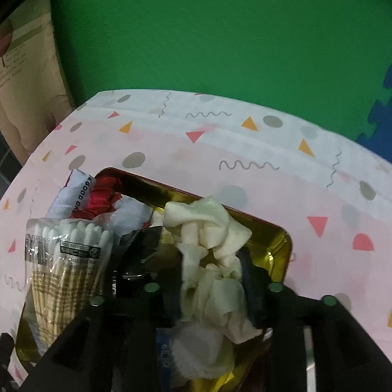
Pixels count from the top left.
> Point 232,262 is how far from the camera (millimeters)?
Close to 101 millimeters.
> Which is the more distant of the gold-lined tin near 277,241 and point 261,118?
It would be point 261,118.
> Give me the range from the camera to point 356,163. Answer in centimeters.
Depth: 19.3 centimeters.
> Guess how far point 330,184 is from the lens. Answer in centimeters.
Close to 18.0 centimeters.
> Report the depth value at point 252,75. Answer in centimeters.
Point 252,75 sits about 24.9 centimeters away.
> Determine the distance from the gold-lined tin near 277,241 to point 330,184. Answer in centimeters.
Straight line: 12.9 centimeters.
